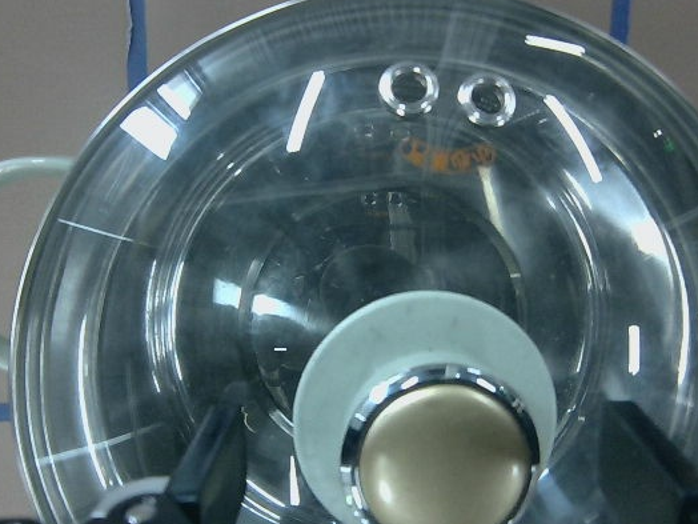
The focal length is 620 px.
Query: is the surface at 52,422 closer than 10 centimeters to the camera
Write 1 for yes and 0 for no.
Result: 0
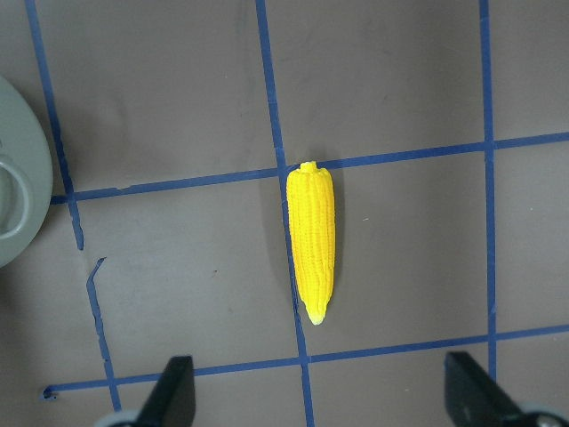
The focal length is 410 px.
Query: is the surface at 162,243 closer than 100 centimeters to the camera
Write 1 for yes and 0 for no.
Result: 1
